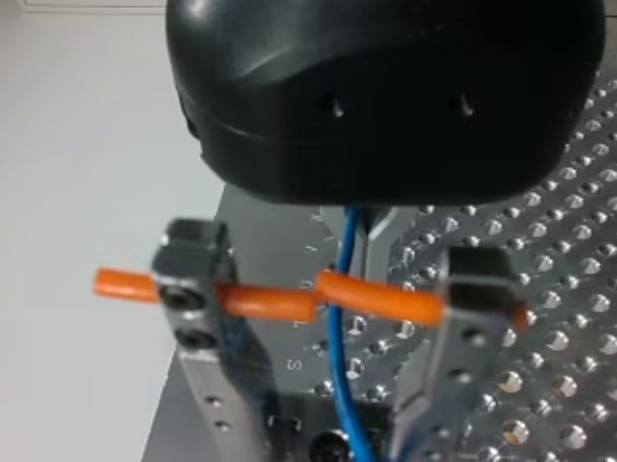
Measured from the camera, the closer of the point at (558, 280) and the point at (587, 410) is the point at (587, 410).
Taking depth into account, the point at (612, 316) and the point at (540, 268) are 3.4 cm apart.
In the depth comparison of the point at (540, 268) and the point at (616, 432), the closer one is the point at (616, 432).
Between the point at (299, 276) and the point at (2, 212), the one more in the foreground is the point at (299, 276).
The camera sees the point at (612, 316) at a depth of 23.9 cm.
The actual distance between the point at (558, 280) and the point at (587, 410) is close to 6.0 cm.
